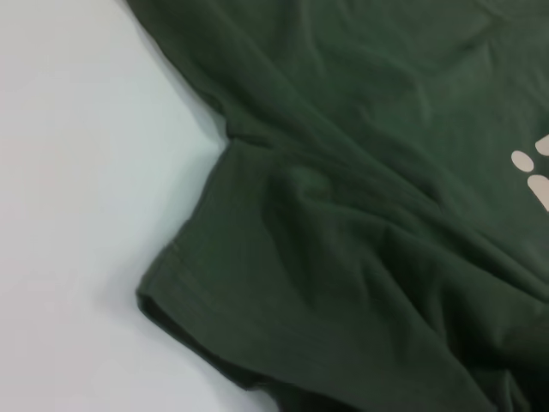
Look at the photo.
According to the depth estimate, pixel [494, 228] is 244 mm from the camera.
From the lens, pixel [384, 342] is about 212 mm away.
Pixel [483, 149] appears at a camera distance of 272 mm.
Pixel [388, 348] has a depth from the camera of 211 mm.
